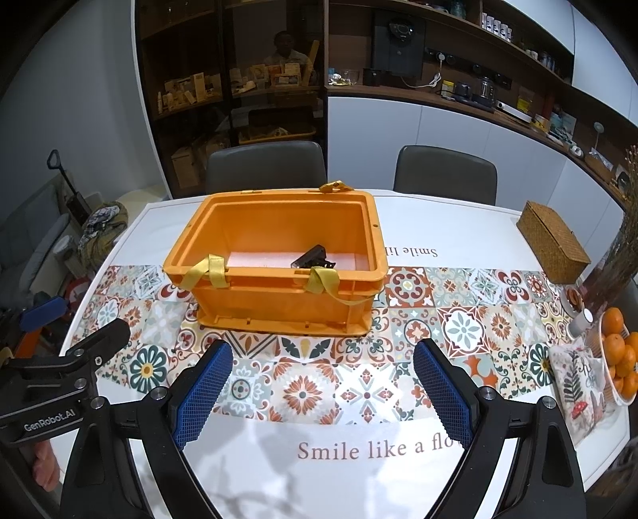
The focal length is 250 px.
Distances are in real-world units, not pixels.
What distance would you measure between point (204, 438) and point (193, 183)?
1293 millimetres

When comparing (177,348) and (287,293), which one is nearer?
(287,293)

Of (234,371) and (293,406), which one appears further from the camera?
(234,371)

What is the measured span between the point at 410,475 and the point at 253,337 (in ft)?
1.058

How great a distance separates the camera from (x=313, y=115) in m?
1.235

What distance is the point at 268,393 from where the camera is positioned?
320mm

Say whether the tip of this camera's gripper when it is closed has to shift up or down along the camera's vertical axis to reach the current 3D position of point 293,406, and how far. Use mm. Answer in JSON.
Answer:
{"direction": "down", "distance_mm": 148}

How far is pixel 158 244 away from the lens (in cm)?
54.0

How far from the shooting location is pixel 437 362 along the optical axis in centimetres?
9.3

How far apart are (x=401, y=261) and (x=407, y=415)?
30.4cm

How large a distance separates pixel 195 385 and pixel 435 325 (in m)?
0.398

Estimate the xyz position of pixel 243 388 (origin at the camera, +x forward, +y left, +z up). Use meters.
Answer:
(0.324, 0.116, -0.167)

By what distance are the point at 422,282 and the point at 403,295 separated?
0.054 meters

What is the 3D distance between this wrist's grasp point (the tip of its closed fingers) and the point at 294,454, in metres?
0.245

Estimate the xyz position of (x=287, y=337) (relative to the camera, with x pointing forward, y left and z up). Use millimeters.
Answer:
(382, 56, -100)

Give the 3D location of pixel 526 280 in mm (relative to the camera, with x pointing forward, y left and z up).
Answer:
(453, -502, -14)

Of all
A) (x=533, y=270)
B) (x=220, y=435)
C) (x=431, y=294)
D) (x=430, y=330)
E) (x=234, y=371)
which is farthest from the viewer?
(x=533, y=270)

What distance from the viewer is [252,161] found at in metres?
0.676

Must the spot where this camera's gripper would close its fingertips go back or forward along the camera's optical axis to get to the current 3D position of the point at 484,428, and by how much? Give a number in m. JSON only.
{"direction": "back", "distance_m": 0.074}

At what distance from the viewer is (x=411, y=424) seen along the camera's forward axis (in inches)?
11.22

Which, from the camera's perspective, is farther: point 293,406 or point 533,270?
point 533,270

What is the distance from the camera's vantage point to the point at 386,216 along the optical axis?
595 millimetres

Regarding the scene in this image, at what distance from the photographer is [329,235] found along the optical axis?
0.450m

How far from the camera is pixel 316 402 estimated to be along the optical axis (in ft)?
1.029

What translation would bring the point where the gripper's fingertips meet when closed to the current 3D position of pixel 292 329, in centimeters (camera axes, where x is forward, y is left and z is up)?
(24.4, 4.8, -4.8)

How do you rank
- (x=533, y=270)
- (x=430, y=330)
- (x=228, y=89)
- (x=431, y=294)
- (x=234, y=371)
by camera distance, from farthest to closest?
(x=228, y=89)
(x=533, y=270)
(x=431, y=294)
(x=430, y=330)
(x=234, y=371)

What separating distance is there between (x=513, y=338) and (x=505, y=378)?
0.091m
